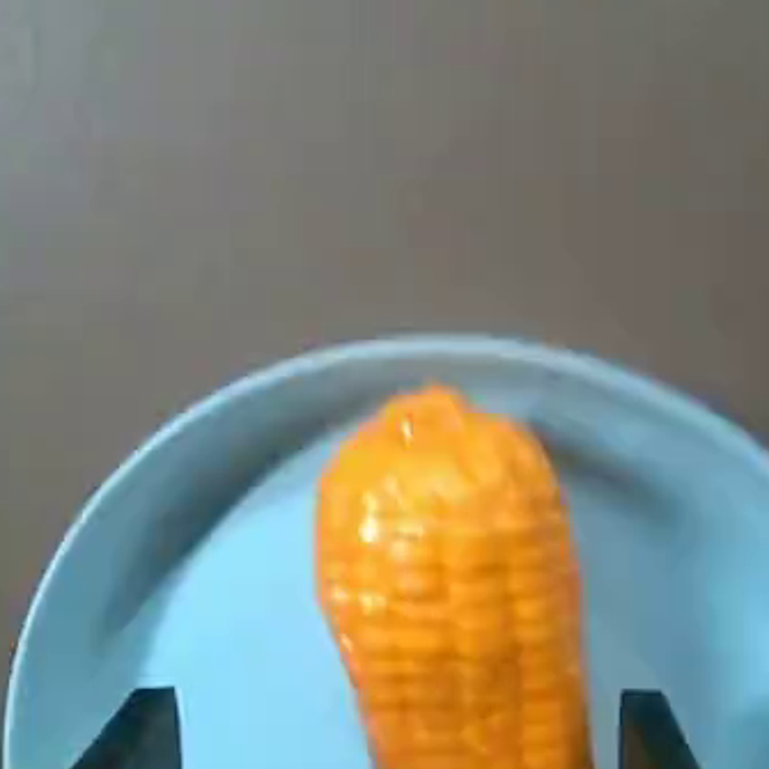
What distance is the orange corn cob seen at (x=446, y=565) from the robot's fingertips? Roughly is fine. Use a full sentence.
Measured from the fingertips, the orange corn cob is 0.04 m away.
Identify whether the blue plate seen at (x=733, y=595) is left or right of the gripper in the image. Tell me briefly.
The blue plate is positioned to the gripper's right.
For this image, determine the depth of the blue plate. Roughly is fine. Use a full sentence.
From the lens, the blue plate is about 0.17 m away.
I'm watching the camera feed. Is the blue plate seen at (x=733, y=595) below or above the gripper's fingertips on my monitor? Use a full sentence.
The blue plate seen at (x=733, y=595) appears above the gripper's fingertips in the image.
